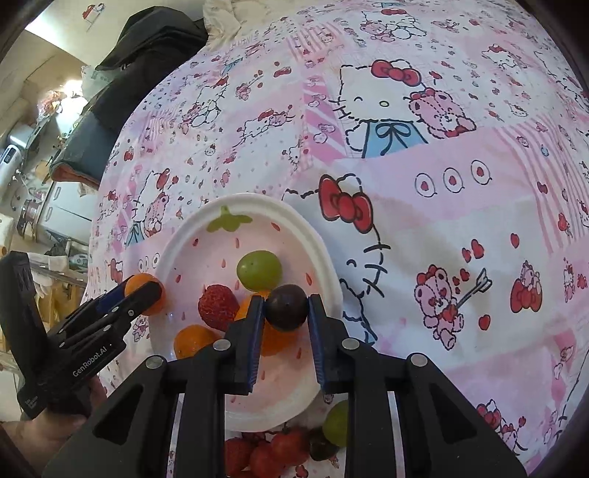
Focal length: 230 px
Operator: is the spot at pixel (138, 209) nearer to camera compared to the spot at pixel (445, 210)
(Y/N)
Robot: N
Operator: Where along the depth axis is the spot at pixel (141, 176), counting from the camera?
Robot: 0.321m
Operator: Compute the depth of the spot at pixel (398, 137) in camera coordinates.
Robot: 0.140m
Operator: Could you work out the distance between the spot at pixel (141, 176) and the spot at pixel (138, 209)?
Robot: 0.069m
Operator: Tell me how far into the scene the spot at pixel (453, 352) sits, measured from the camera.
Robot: 0.096m
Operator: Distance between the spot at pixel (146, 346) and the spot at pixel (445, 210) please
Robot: 0.318m
